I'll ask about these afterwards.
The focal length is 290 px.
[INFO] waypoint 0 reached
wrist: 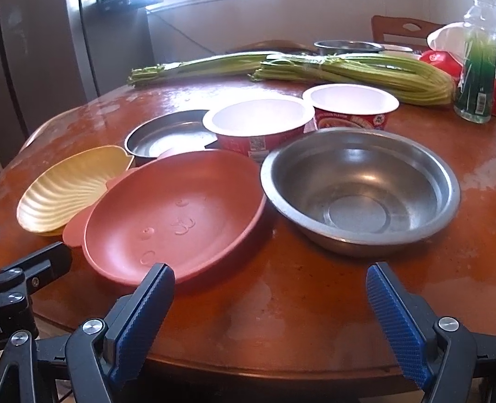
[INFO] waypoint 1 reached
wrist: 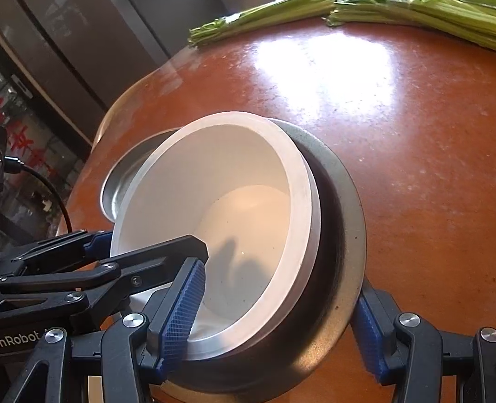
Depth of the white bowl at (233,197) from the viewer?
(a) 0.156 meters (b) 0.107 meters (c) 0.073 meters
a

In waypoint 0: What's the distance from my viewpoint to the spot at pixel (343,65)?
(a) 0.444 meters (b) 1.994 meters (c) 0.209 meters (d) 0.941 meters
a

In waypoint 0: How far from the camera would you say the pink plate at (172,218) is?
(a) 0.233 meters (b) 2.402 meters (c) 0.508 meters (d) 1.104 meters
a

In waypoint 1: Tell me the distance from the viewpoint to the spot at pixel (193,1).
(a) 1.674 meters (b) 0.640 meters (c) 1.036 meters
c

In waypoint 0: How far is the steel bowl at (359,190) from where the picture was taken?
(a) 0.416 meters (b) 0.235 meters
b

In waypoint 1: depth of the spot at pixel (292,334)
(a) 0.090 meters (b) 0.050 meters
a

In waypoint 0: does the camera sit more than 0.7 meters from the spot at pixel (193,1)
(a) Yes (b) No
a

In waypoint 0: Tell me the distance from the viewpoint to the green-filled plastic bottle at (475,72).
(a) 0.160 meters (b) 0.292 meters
b

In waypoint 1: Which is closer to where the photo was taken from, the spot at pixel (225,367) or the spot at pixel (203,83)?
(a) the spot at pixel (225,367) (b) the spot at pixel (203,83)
a

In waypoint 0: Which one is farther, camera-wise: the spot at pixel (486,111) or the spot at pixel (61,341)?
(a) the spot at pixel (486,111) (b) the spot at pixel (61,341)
a

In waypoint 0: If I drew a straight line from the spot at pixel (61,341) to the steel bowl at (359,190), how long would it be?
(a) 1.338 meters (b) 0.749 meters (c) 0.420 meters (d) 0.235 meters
d

